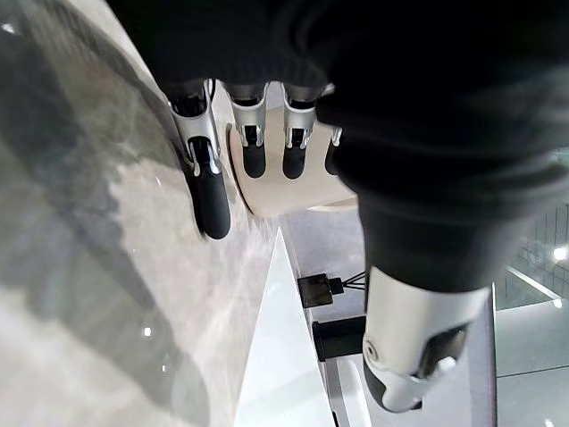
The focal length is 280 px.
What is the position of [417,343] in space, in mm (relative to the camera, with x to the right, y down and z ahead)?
(48, 47, 99)

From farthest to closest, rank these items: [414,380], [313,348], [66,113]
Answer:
[313,348], [414,380], [66,113]

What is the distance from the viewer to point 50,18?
8.1 centimetres

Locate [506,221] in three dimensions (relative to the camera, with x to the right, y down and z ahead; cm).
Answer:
(4.9, 0.2, 6.2)

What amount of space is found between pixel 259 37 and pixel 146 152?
0.192ft

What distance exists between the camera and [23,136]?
0.066m

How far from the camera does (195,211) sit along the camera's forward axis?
0.450ft

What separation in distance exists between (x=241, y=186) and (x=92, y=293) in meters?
0.183

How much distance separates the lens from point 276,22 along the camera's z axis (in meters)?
0.059

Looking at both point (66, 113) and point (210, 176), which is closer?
point (66, 113)

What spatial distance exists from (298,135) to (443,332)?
0.118 metres

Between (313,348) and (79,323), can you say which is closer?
(79,323)

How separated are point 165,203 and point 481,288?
109mm

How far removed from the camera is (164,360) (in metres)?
0.085

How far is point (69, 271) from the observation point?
7.0 cm

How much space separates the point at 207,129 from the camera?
0.119m

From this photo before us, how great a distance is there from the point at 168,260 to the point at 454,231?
8.8 cm

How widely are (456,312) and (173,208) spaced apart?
0.106 m

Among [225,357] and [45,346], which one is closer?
[45,346]

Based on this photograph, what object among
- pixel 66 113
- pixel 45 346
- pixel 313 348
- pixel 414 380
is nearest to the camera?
pixel 45 346

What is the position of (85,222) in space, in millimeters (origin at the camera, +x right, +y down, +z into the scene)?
(-53, 3, 76)

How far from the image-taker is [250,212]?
10.49 inches

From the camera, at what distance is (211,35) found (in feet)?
0.219
